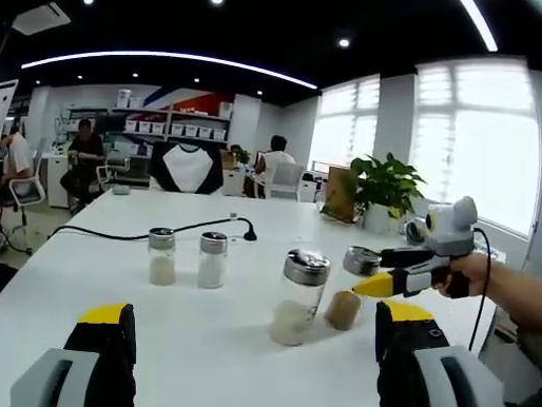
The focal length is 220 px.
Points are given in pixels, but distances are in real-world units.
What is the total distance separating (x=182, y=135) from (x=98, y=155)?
2.361 m

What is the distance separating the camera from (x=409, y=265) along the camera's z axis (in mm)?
265

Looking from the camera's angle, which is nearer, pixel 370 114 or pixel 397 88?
pixel 397 88

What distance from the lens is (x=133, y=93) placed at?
13.235ft

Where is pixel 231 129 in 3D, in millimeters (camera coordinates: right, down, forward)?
(-904, -1735, 4910)

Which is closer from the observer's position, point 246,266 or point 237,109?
point 246,266

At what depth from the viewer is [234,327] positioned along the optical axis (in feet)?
0.860

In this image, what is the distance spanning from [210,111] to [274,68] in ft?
6.140

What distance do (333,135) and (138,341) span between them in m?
4.056

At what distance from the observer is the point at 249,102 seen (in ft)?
16.310

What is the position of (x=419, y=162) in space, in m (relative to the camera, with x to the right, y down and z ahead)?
(1.781, -0.492, 2.198)

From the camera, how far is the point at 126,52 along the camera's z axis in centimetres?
237.2

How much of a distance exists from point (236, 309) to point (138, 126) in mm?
5105

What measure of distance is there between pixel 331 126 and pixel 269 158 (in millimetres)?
1824

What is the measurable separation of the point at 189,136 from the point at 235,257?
466.9 centimetres

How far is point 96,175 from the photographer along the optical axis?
7.608 ft

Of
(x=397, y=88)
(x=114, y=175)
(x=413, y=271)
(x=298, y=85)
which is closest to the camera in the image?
(x=413, y=271)

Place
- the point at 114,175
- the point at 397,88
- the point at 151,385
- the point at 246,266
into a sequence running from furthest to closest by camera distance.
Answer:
1. the point at 114,175
2. the point at 397,88
3. the point at 246,266
4. the point at 151,385

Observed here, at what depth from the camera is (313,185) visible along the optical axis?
3359mm

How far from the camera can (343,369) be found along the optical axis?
0.206 meters

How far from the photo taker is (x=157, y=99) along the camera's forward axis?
14.179 ft

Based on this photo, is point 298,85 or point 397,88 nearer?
point 397,88

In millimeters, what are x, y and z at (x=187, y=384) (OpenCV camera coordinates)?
(-81, 182, 155)
